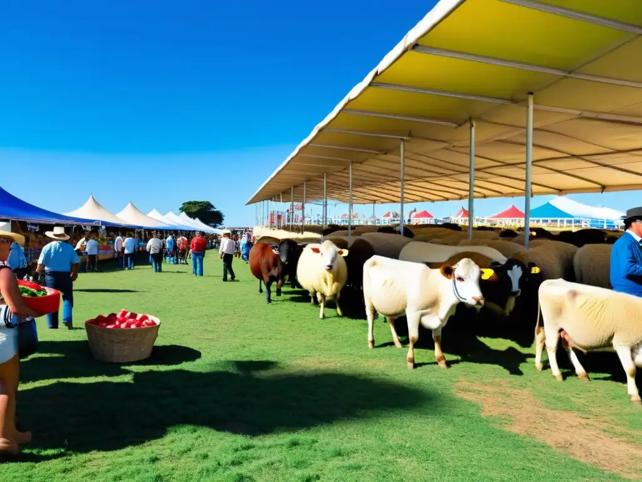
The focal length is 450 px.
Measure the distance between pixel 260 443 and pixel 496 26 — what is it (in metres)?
4.58

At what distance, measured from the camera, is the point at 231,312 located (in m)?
9.46

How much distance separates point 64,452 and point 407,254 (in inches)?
259

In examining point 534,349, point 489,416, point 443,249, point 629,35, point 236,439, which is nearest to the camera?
point 236,439

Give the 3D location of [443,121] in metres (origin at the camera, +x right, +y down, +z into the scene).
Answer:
(2.42, -2.36, 8.93)

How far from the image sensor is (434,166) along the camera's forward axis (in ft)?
50.7

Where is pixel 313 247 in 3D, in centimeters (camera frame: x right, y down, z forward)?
(-17, 14, 991)

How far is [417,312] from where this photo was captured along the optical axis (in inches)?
233

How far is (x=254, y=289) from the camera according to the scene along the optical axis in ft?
44.5

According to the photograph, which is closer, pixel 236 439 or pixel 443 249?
pixel 236 439

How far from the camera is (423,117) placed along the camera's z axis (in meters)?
8.70

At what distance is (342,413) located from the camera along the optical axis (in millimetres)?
4137

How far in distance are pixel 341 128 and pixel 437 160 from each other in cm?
608

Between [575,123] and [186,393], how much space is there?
8.88 meters

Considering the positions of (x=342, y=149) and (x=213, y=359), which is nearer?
(x=213, y=359)

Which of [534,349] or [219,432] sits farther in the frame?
[534,349]

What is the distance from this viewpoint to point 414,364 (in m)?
5.80

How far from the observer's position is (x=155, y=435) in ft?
11.8

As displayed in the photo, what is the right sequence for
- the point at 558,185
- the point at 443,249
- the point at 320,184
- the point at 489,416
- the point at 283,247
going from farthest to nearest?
the point at 320,184 > the point at 558,185 > the point at 283,247 > the point at 443,249 > the point at 489,416

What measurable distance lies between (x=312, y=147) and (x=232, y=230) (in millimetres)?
44087

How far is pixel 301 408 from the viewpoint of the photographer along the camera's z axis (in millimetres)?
4211

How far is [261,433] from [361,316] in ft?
18.7

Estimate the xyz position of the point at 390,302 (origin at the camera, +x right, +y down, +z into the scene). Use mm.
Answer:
(995, 870, 6441)
